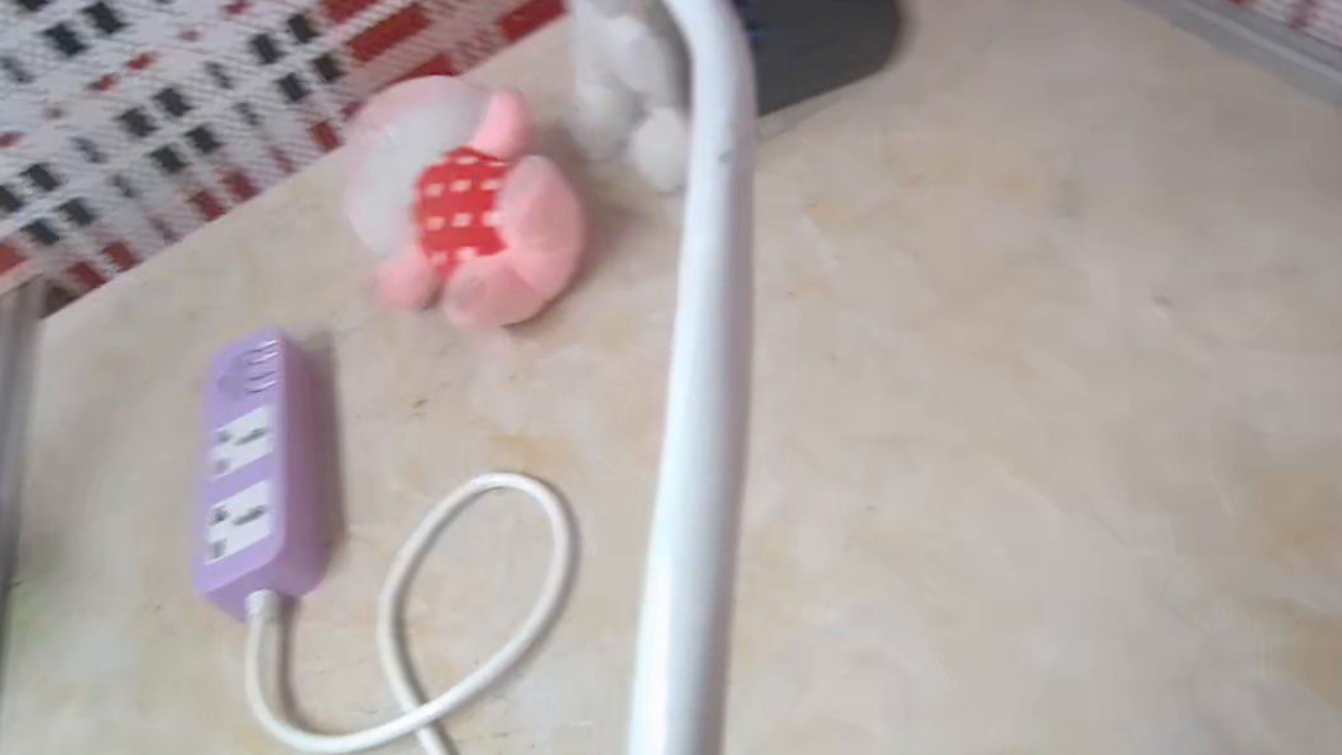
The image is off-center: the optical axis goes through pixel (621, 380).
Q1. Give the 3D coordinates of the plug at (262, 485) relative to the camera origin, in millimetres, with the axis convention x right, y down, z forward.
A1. (-190, 54, 431)

